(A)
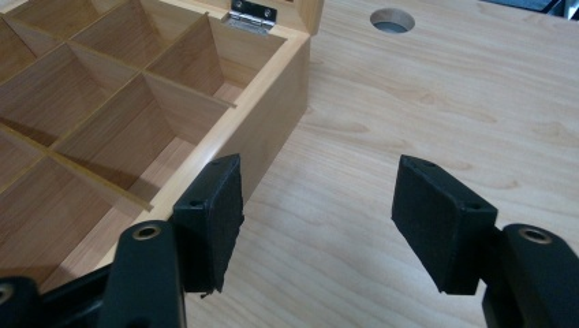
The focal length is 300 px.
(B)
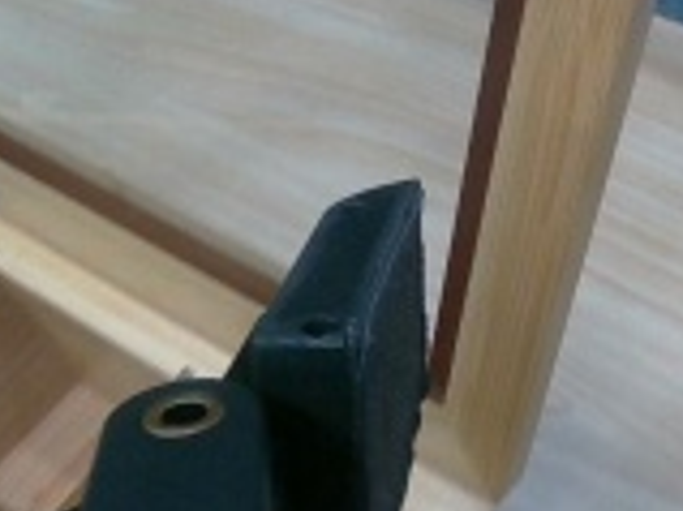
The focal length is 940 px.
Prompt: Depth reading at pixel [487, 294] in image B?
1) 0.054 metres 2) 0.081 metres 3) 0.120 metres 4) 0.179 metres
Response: 4)

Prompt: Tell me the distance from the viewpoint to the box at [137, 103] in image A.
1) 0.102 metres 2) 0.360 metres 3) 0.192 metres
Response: 3)

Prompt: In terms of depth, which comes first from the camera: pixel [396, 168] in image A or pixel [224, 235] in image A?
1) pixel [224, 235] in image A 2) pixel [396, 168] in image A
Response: 1)

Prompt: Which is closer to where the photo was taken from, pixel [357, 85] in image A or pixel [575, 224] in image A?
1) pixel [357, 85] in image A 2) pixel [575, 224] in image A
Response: 2)

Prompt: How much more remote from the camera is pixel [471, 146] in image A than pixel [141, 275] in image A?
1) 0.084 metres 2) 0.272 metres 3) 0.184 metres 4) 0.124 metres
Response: 3)

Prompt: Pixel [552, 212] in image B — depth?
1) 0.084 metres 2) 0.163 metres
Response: 2)

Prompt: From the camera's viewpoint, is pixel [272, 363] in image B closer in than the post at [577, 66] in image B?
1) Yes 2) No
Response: 1)

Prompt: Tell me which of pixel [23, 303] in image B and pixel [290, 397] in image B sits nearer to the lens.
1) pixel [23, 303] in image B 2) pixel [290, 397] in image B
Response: 2)

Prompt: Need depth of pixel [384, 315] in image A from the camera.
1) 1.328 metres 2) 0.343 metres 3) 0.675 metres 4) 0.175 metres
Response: 4)

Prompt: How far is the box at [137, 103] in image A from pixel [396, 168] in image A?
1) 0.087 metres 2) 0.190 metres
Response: 2)

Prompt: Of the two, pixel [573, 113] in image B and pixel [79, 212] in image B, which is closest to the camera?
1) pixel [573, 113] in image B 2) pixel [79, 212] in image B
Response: 1)

